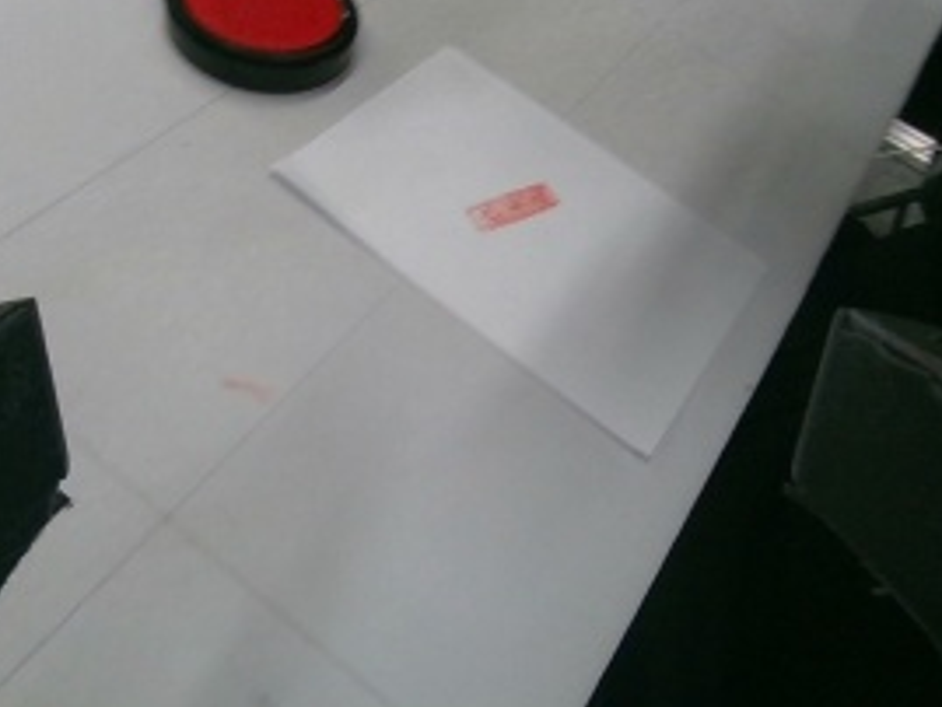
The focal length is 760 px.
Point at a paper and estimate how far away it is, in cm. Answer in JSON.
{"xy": [604, 285], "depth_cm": 25.3}
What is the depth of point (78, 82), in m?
0.25
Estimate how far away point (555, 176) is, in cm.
27.3
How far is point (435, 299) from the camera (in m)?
0.23
